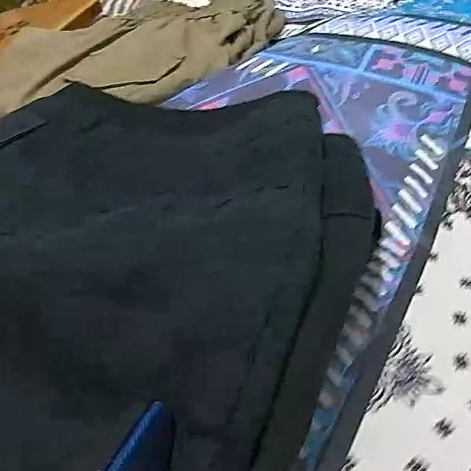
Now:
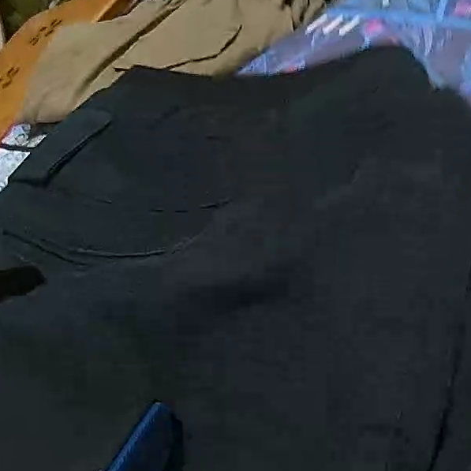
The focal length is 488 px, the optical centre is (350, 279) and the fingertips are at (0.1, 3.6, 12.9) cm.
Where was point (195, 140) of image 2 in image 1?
[116, 152]
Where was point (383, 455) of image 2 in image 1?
[209, 457]
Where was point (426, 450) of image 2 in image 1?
[244, 457]
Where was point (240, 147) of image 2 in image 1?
[152, 164]
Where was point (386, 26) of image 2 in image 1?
[310, 73]
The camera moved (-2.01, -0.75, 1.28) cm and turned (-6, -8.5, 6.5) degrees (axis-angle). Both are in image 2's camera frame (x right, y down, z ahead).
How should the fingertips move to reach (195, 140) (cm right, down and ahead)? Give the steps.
In image 1: (116, 152)
Lens distortion: too large to triangulate
Depth by eye ≈ 18.2 cm
Right of the camera ≈ -6.2 cm
Down from the camera ≈ -5.5 cm
Offset = (right, down, depth) - fingertips = (-6.2, -5.5, 18.2) - (0.1, 3.6, 12.9) = (-6.3, -9.1, 5.3) cm
If I closed now, would that point be between the fingertips? no
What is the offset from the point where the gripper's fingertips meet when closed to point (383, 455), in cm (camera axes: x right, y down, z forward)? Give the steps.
In image 1: (209, 457)
Lens distortion: too large to triangulate
Depth by eye ≈ 10.9 cm
Right of the camera ≈ 0.8 cm
Down from the camera ≈ 4.1 cm
Offset = (right, down, depth) - fingertips = (0.8, 4.1, 10.9) - (0.1, 3.6, 12.9) = (0.7, 0.5, -2.0) cm
If I closed now, would that point be between the fingertips? yes
